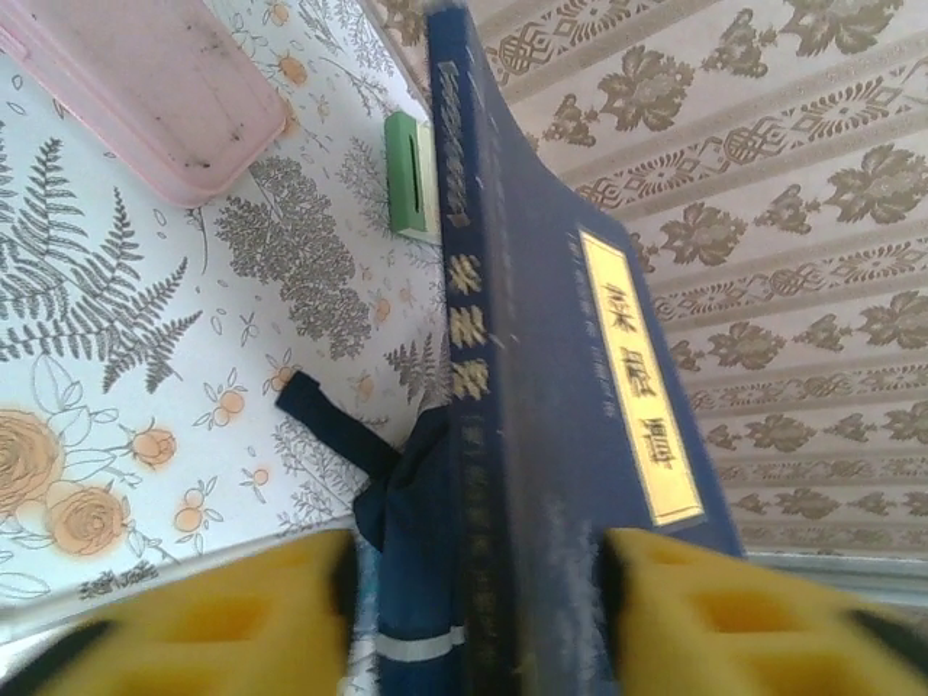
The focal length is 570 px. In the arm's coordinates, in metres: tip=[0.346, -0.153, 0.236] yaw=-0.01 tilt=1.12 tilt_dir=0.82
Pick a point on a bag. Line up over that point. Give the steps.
Bag: at (413, 580)
Where the gripper would land: (479, 555)
Offset right in the image ≈ 0.175 m, after correcting for the viewing angle (in raw pixels, the point is left of the landing spot)
Offset up in the image ≈ -0.031 m
Image right, in the arm's axes = (cos(yaw), sin(yaw)) = (cos(-0.01), sin(-0.01)) = (1.000, -0.010)
Image up, in the arm's axes = (-sin(yaw), cos(yaw)) = (0.010, 1.000)
Move = offset right * image right + offset up * image up = 0.175 * (1.000, -0.010) + (-0.031) * (0.010, 1.000) = (0.175, -0.033) m
New position = tip + move = (0.346, -0.153) + (0.175, -0.033) = (0.521, -0.186) m
Distance to move = sqrt(0.175^2 + (-0.033)^2) = 0.178 m
Lined up already (within 0.02 m)? 0.178 >= 0.02, so no
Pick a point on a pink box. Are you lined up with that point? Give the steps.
Pink box: at (160, 87)
Where the gripper would land: (479, 555)
Offset right in the image ≈ 0.010 m, after correcting for the viewing angle (in raw pixels, the point is left of the landing spot)
Offset up in the image ≈ 0.198 m
Image right, in the arm's axes = (cos(yaw), sin(yaw)) = (cos(-0.01), sin(-0.01)) = (1.000, -0.010)
Image up, in the arm's axes = (-sin(yaw), cos(yaw)) = (0.010, 1.000)
Move = offset right * image right + offset up * image up = 0.010 * (1.000, -0.010) + 0.198 * (0.010, 1.000) = (0.012, 0.198) m
New position = tip + move = (0.346, -0.153) + (0.012, 0.198) = (0.358, 0.045) m
Distance to move = sqrt(0.012^2 + 0.198^2) = 0.198 m
Lined up (within 0.02 m)? 0.198 >= 0.02, so no
